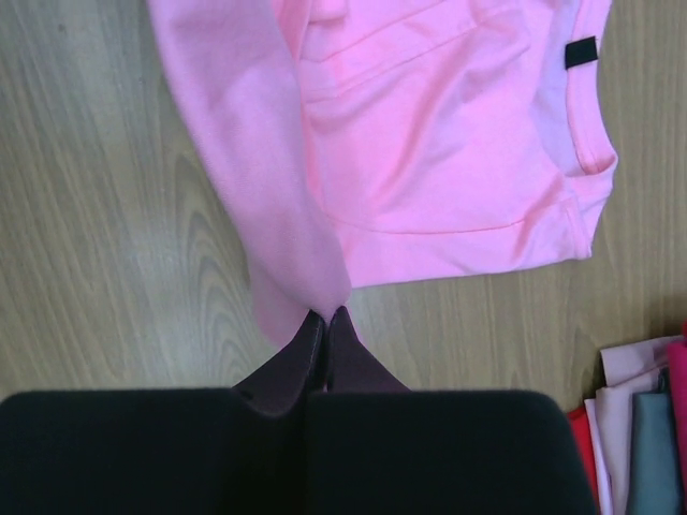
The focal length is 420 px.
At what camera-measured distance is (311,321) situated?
128mm

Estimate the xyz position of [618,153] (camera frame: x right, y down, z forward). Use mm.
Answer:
(204, -79, 312)

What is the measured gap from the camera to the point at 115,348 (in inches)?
11.03

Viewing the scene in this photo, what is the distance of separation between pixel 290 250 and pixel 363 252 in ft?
0.48

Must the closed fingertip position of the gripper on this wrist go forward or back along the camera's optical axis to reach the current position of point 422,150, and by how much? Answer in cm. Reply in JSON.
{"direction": "forward", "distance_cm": 12.4}

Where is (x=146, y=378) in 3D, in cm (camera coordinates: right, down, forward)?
(-13.8, 8.2, 28.8)

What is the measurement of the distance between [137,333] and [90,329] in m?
0.03

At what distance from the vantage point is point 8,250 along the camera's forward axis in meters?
0.26

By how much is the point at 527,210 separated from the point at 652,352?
0.17 meters

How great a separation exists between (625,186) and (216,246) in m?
0.30

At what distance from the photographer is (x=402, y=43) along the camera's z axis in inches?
10.07

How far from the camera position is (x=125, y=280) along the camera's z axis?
0.27m

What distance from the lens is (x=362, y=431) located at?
32mm

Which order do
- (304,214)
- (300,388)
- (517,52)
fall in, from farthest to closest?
(517,52) → (304,214) → (300,388)

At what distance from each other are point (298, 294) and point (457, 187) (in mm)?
174

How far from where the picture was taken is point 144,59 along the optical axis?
0.25m

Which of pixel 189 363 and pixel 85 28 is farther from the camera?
pixel 189 363

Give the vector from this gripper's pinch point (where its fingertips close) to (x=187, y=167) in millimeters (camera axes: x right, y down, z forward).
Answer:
(-94, -77, 115)

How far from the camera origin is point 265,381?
8.4 centimetres

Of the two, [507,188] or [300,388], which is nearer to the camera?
[300,388]

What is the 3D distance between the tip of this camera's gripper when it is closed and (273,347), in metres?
0.16

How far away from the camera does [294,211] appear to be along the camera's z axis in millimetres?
145

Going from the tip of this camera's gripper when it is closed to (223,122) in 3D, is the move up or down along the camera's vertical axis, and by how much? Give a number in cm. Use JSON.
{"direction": "up", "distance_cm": 7.0}

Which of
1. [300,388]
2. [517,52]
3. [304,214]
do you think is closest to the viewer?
[300,388]

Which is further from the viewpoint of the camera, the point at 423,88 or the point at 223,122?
the point at 423,88

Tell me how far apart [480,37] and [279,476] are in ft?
0.94

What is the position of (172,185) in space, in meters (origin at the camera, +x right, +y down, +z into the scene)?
(-0.110, -0.047, 0.265)
